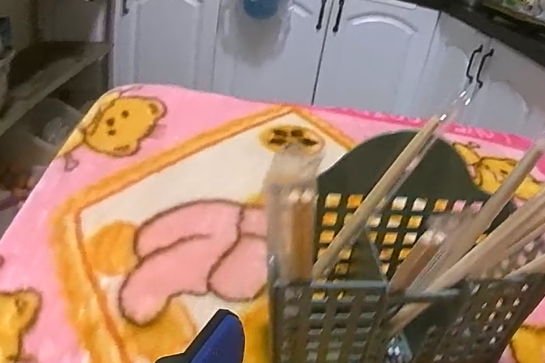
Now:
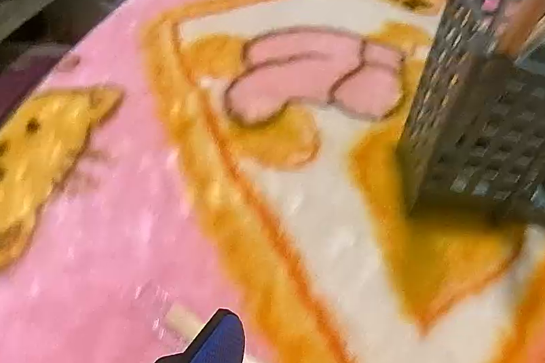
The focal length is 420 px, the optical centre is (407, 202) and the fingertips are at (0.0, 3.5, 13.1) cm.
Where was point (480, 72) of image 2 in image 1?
[282, 297]
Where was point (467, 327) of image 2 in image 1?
out of view
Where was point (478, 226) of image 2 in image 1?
out of view
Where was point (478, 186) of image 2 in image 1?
out of view
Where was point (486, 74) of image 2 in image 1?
[290, 297]
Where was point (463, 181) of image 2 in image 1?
out of view
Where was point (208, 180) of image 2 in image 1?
out of view
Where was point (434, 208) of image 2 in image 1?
out of view
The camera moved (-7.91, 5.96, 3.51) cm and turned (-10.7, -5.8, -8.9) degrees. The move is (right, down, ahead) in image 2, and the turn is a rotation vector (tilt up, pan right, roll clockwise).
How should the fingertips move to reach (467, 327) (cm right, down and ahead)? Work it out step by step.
Match in image 1: out of view, so can't triangulate
Depth: about 20.3 cm
Right of the camera: about 3.1 cm
Down from the camera: about 6.3 cm
Offset = (right, down, depth) - fingertips = (3.1, 6.3, 20.3) - (0.0, 3.5, 13.1) = (3.1, 2.8, 7.2) cm
Would closing now pinch that exact spot? no
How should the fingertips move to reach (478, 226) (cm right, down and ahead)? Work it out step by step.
Match in image 1: out of view, so can't triangulate
Depth: about 25.4 cm
Right of the camera = (x - centre x) * depth / focal length = (478 - 407) * 25.4 / 420 = 4.3 cm
Down from the camera = (y - centre y) * depth / focal length = (226 - 202) * 25.4 / 420 = 1.5 cm
Offset = (right, down, depth) - fingertips = (4.3, 1.5, 25.4) - (0.0, 3.5, 13.1) = (4.3, -2.0, 12.3) cm
Would closing now pinch that exact spot? no
